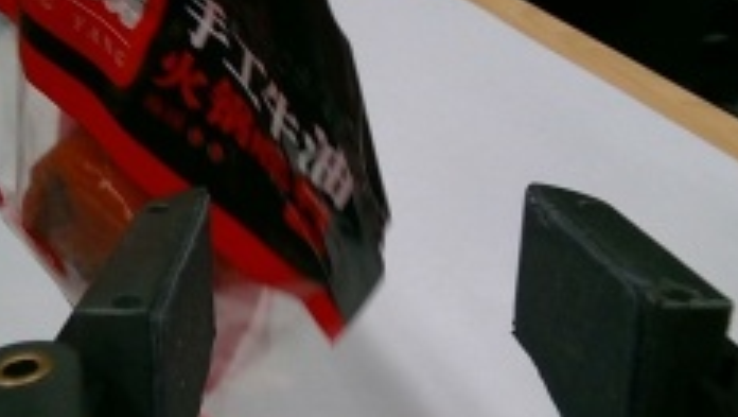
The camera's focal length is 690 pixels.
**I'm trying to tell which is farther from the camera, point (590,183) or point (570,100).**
point (570,100)

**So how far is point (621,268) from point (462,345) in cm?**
24.2

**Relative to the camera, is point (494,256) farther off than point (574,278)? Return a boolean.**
True

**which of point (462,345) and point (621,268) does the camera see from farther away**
point (462,345)

